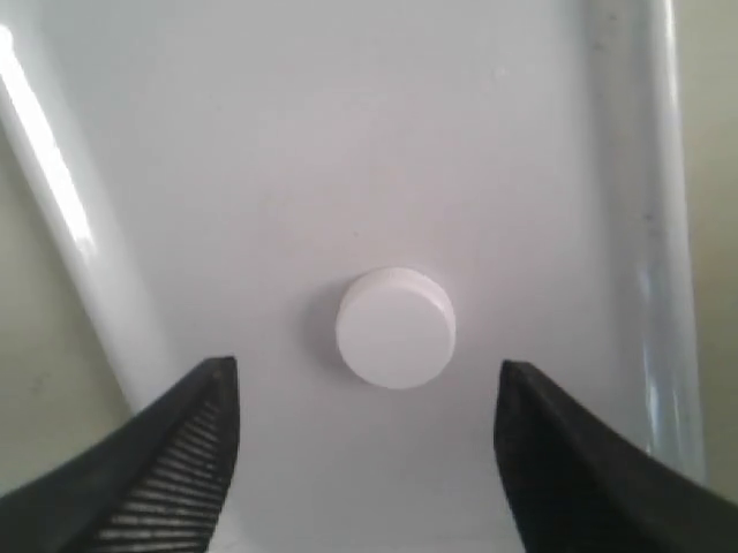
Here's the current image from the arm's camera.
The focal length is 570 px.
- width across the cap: 3.9 centimetres.
